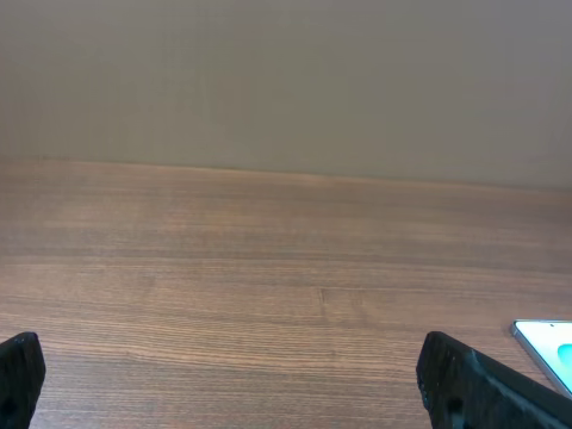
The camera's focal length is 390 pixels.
how far left-right is the phone relative to the hand
Answer in cm. Tell me briefly.
=> Best guess: 28.0 centimeters right.
How far past the fingertips, in the pointing direction, is the phone? Answer in cm. Tell me briefly.
=> Something like 16.5 centimeters.
